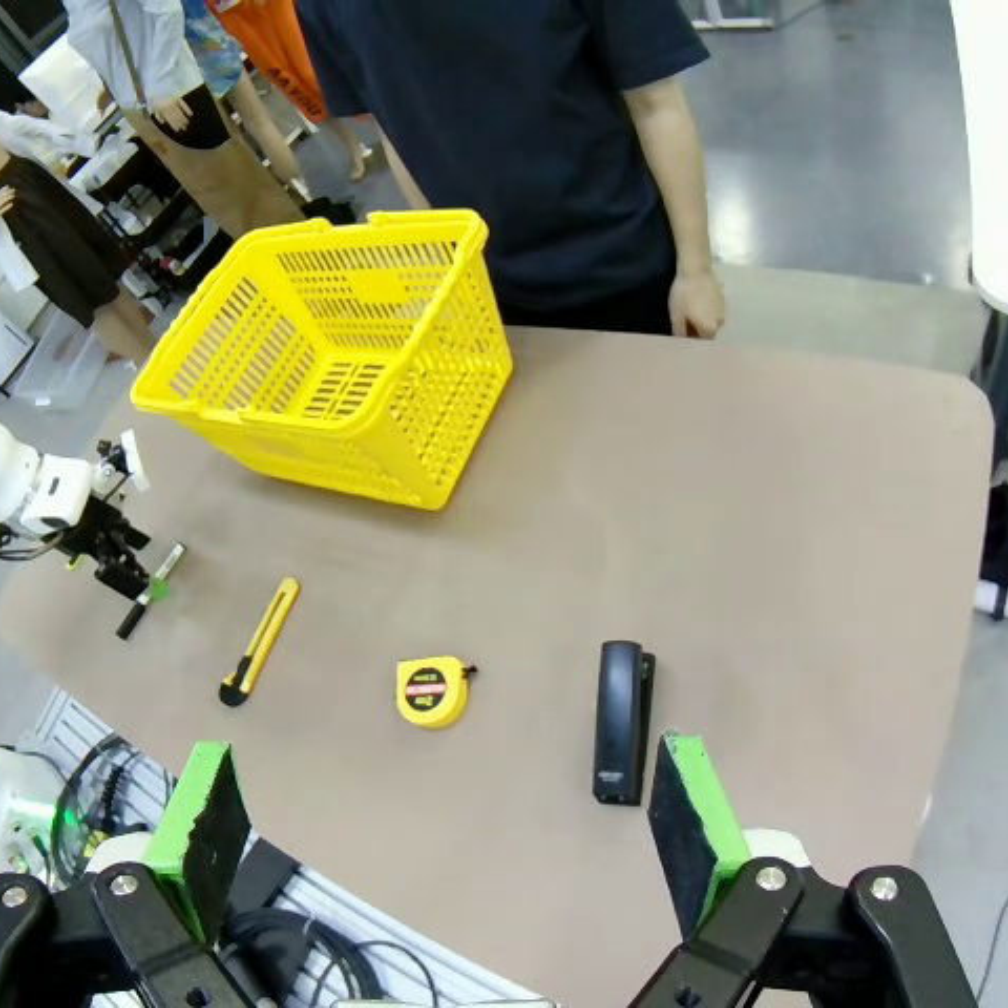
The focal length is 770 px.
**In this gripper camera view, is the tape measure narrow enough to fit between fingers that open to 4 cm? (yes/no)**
No.

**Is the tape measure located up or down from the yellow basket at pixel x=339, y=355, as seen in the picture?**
Down.

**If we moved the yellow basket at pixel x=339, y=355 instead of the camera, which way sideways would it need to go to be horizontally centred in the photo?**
Right.

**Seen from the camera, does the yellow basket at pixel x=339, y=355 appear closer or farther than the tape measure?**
Farther.

